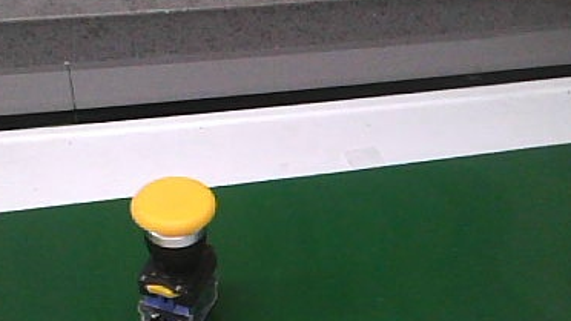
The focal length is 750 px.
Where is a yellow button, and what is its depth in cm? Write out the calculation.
Location: (175, 205)
Edges: (131, 207), (215, 207)
Size in the image = 215 - 131 = 84 px
True size ≈ 3.8 cm
Depth = focal length × true size / size in the image = 750 × 3.8 / 84 = 33.9 cm
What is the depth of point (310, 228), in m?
0.443
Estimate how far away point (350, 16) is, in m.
0.623
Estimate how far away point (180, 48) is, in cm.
61.0
